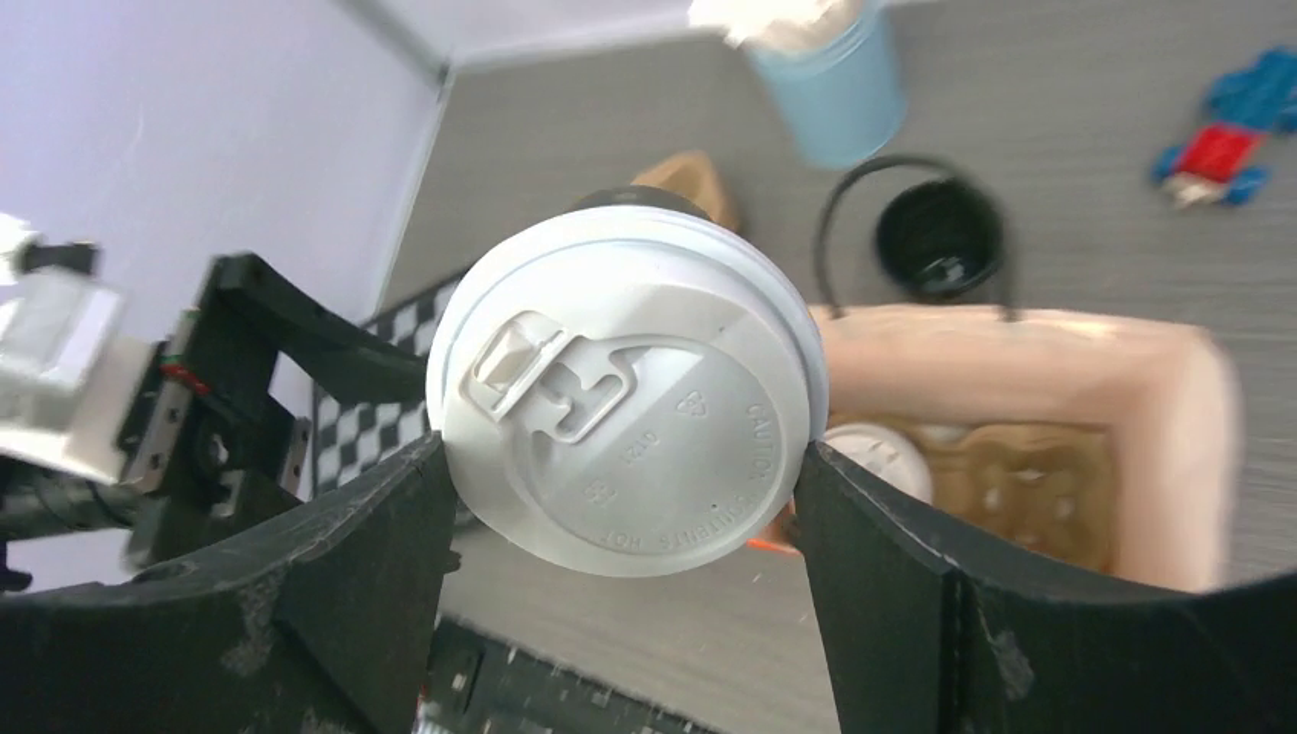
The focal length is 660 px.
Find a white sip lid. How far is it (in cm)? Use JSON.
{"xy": [627, 375], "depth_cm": 12.9}
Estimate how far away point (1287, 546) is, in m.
0.42
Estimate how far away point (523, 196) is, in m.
0.84
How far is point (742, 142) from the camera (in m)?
0.70
